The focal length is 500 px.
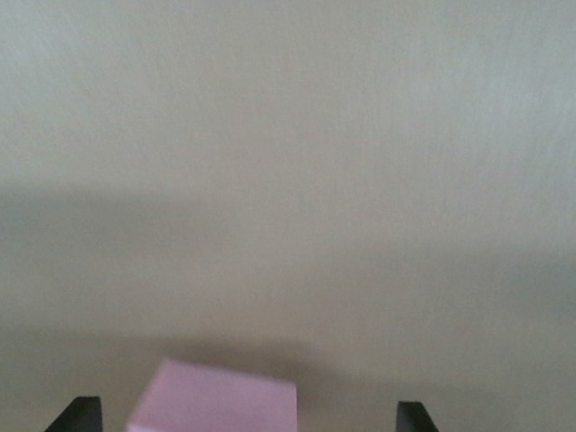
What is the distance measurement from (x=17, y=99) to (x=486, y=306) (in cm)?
22.0

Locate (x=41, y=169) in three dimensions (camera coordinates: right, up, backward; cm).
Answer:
(-10.5, 2.0, -21.3)

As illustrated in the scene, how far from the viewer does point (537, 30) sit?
0.21m

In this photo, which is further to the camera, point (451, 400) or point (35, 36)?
point (451, 400)

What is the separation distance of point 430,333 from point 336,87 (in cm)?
11.5

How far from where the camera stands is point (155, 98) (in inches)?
8.25

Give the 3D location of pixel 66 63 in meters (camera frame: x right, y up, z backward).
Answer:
(-0.092, 0.063, -0.208)

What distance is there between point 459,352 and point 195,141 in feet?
0.49

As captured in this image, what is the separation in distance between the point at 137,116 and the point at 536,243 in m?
0.18

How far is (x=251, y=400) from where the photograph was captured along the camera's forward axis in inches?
7.87

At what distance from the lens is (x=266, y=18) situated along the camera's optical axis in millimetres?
206

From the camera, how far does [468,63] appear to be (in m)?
0.21

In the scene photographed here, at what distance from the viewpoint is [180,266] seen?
0.22 metres

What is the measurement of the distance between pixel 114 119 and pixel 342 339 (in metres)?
0.14

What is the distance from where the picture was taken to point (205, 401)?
192 mm

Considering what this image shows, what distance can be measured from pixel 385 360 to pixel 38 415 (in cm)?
16.3

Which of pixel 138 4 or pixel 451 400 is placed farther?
pixel 451 400

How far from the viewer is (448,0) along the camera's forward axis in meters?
0.20

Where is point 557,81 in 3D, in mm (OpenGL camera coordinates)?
(111, 55, -209)

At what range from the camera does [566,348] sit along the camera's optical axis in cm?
22.4
